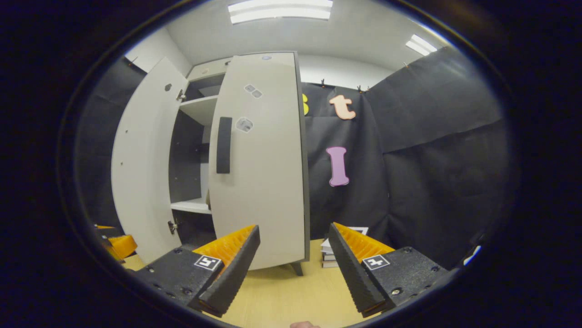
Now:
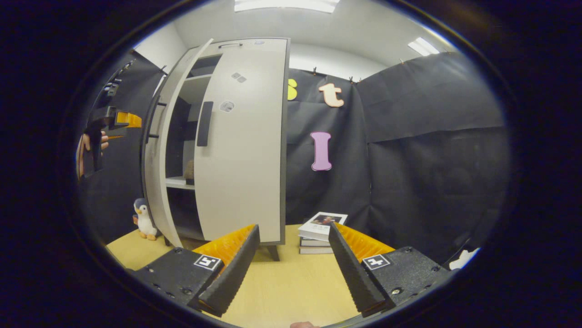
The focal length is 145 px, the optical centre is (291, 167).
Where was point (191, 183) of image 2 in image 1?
[210, 207]
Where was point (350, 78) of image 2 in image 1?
[358, 87]
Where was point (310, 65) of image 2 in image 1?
[318, 77]
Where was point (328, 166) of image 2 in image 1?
[346, 180]
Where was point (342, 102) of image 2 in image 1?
[353, 113]
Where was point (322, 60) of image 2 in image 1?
[328, 71]
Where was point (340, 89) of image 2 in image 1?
[350, 100]
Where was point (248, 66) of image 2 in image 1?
[259, 86]
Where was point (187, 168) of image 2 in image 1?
[206, 191]
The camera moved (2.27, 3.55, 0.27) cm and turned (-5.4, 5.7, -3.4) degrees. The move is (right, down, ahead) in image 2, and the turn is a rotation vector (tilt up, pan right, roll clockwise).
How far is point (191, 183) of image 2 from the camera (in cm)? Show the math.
Match in image 1: (210, 207)
Lens distortion: too large to triangulate
Depth by eye ~ 36.9 cm
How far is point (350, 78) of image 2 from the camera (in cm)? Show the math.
Match in image 1: (358, 87)
Lens distortion: too large to triangulate
Depth by eye ~ 102.4 cm
